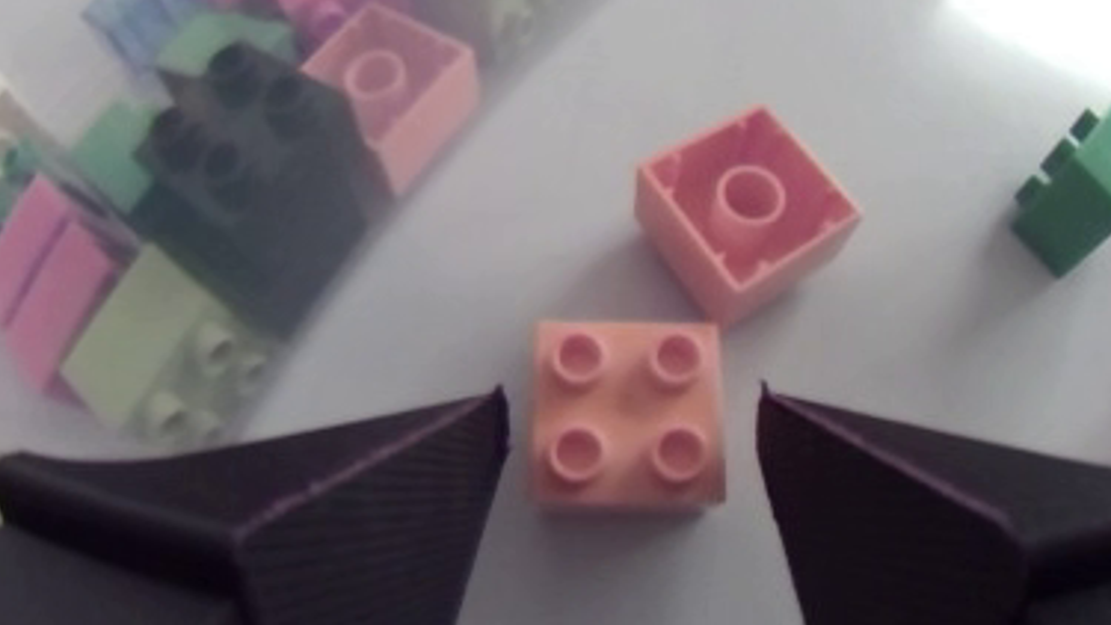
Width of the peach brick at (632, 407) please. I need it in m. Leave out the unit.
0.030
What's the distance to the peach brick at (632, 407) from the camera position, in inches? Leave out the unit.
4.0
